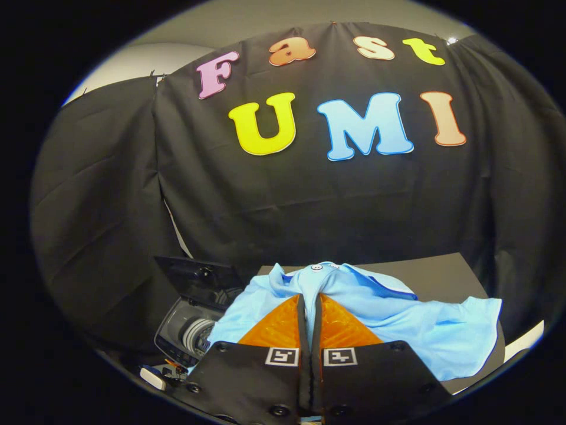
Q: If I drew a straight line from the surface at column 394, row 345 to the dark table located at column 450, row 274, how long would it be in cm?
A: Roughly 24.0 cm in a straight line.
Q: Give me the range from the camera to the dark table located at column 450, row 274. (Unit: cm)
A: Somewhere near 18.9 cm.
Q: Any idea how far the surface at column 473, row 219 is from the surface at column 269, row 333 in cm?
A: They're about 98.3 cm apart.
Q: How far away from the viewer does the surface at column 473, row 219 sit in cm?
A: About 55.2 cm from the camera.
